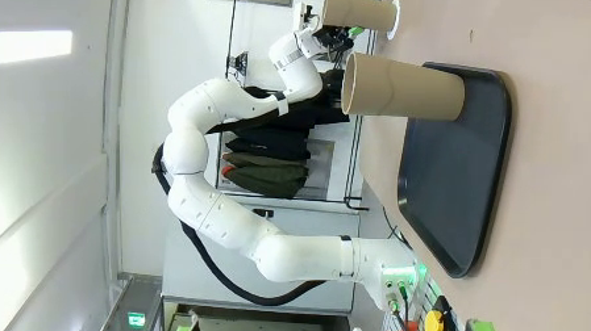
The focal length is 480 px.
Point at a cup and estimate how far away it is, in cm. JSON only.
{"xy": [379, 86], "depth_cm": 59.2}
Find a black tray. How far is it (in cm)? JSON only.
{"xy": [453, 159], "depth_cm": 65.5}
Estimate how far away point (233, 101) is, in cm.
115.1
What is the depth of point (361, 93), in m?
0.593
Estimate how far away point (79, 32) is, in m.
3.063
